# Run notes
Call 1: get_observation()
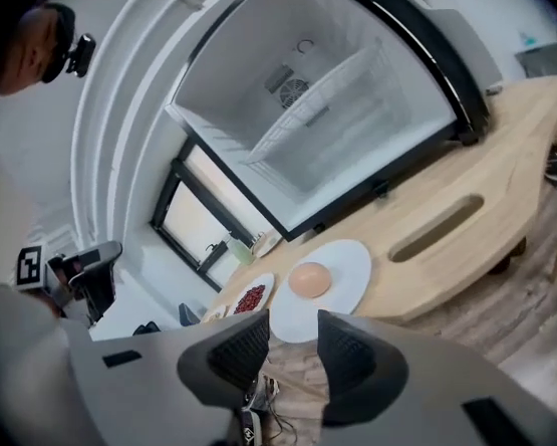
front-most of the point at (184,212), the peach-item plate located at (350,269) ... peach-item plate located at (350,269)
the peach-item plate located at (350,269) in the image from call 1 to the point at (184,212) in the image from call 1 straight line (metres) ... 1.69
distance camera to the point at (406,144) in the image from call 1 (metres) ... 0.18
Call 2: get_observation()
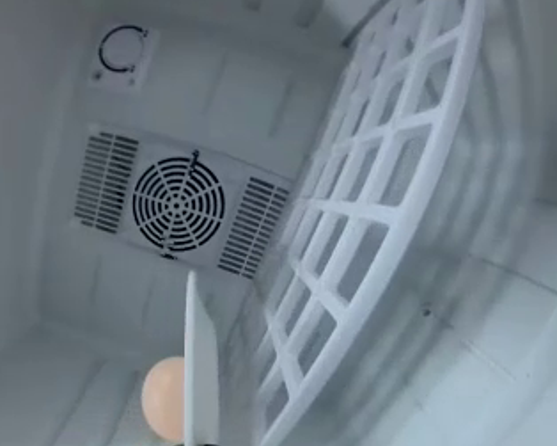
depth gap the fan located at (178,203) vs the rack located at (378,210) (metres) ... 0.13
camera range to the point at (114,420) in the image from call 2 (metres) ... 0.15
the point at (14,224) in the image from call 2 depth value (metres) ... 0.17
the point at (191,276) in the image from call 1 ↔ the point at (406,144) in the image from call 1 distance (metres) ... 2.07
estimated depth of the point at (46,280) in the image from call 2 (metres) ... 0.20
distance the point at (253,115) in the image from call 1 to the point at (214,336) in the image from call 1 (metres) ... 0.53
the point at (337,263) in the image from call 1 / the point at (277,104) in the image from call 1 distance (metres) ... 0.45
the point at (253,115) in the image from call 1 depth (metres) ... 0.42
